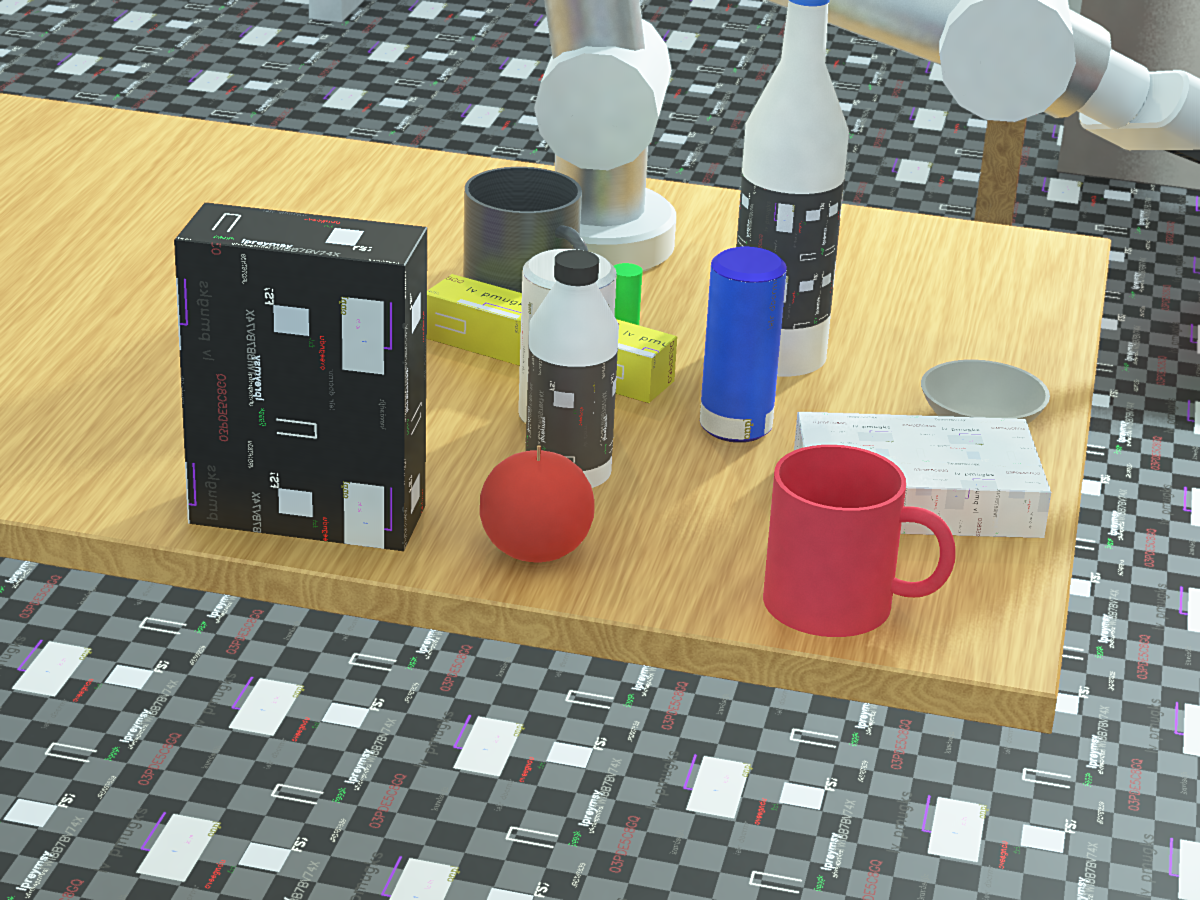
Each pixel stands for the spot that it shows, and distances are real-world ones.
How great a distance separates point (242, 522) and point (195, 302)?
160 mm

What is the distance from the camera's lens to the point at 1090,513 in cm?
297.6

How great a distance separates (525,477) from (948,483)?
292 millimetres

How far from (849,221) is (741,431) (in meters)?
0.424

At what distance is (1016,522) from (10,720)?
1.294 m

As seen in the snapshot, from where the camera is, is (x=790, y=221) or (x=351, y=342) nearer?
(x=351, y=342)

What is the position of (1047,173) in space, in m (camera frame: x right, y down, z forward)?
(0.743, -0.459, 3.946)

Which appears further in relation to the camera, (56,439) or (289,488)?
(56,439)

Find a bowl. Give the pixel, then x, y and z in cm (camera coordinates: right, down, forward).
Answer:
[984,390], at (28.7, -4.4, 177.7)

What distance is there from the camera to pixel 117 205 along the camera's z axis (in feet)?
6.655

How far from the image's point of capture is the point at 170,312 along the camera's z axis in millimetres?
1855

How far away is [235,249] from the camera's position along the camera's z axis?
147.5cm

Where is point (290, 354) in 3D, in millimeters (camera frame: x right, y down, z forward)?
(-196, -60, 1505)

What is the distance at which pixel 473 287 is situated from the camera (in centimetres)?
182.7

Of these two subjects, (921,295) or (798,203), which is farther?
(921,295)

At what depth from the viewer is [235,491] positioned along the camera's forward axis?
1562 mm

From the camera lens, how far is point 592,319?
5.212ft

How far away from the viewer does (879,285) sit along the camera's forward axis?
1.954 metres
